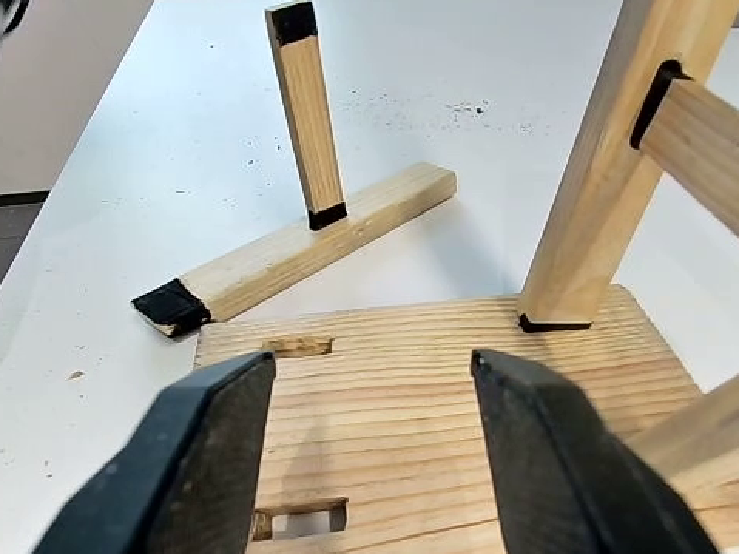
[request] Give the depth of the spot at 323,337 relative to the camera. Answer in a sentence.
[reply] The distance from the camera to the spot at 323,337 is 0.233 m.
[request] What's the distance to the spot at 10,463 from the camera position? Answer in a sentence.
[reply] In camera coordinates, the spot at 10,463 has a depth of 0.215 m.
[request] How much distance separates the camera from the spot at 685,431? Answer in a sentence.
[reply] Measured from the camera, the spot at 685,431 is 0.136 m away.
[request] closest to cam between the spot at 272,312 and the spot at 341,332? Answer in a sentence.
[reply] In the comparison between the spot at 272,312 and the spot at 341,332, the closer to the camera is the spot at 341,332.
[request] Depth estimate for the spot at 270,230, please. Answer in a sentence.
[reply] Seen from the camera, the spot at 270,230 lies at a depth of 0.341 m.
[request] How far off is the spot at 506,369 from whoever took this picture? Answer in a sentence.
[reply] The depth of the spot at 506,369 is 0.088 m.
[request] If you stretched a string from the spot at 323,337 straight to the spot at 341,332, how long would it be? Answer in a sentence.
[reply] The actual distance between the spot at 323,337 and the spot at 341,332 is close to 0.010 m.
